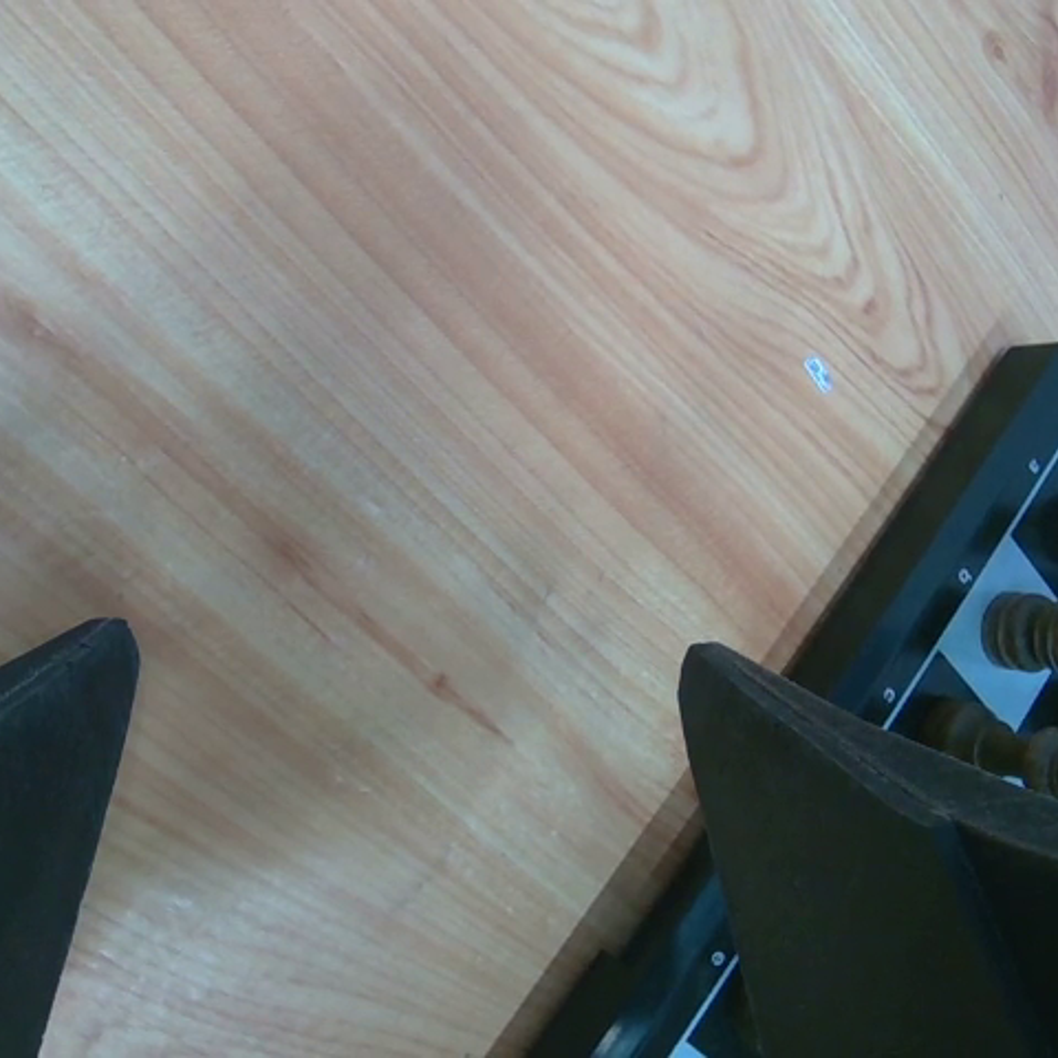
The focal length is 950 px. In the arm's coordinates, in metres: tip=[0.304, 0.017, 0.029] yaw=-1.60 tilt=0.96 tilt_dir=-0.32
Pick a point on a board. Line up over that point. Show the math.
Board: at (1037, 450)
Spot straight below the gripper: (360, 645)
Offset right in the image ~ 0.150 m
Offset up in the image ~ 0.042 m
Image right, in the arm's axes = (cos(yaw), sin(yaw)) = (cos(-1.60), sin(-1.60)) = (-0.029, -1.000)
Image up, in the arm's axes = (-sin(yaw), cos(yaw)) = (1.000, -0.029)
Move = offset right * image right + offset up * image up = 0.150 * (-0.029, -1.000) + 0.042 * (1.000, -0.029) = (0.038, -0.151) m
Target = tip + move = (0.304, 0.017) + (0.038, -0.151) = (0.342, -0.134) m
Distance to move = sqrt(0.038**2 + (-0.151)**2) = 0.156 m
Lined up before the move (within 0.02 m)? 0.156 >= 0.02, so no
